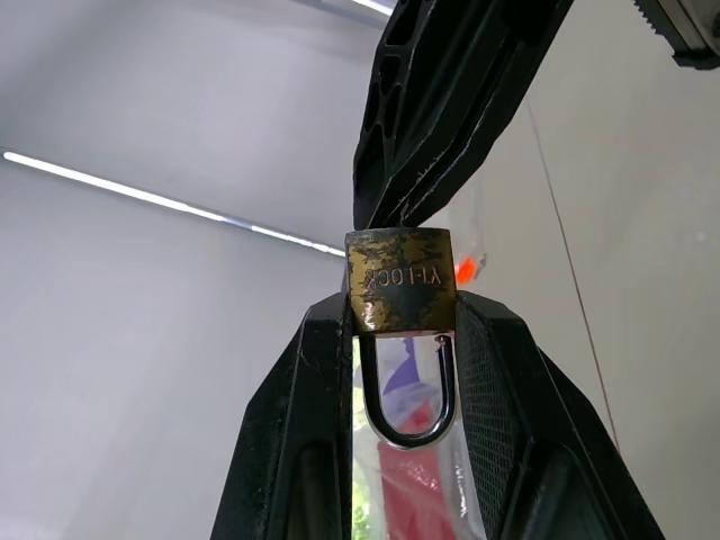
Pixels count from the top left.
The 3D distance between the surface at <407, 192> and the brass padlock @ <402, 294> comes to 2.2cm.
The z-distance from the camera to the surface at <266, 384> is 6.8cm.
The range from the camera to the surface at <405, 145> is 9.1cm.
